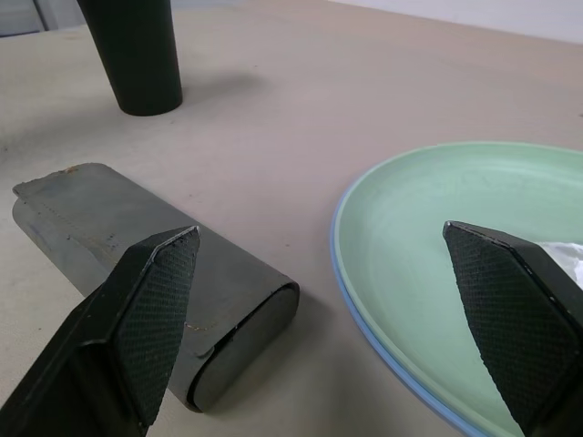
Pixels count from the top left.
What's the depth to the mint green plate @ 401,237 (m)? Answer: 0.194
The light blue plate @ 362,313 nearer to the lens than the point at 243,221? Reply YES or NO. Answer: YES
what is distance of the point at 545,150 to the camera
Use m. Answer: 0.228
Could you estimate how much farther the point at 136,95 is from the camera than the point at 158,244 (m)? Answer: 0.247
